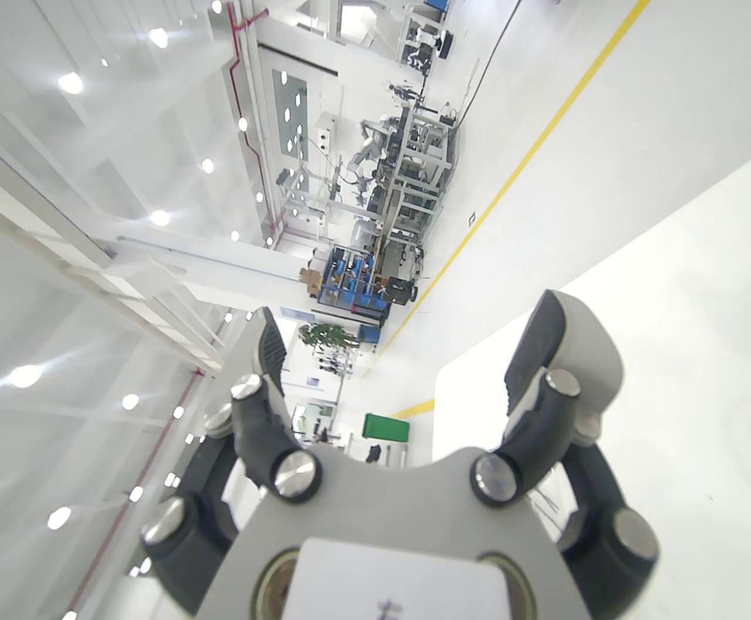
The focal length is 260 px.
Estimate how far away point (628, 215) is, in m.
1.067
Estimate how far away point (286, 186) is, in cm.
409.8
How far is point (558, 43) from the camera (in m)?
1.897
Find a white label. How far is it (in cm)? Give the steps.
Pixel: (386, 578)
Opposite edges: (292, 579), (505, 579)
Apparent size = 505 - 292 = 213 px
Actual size: about 3.5 cm
Depth = focal length * actual size / apparent size = 260 * 3.5 / 213 = 4.3 cm
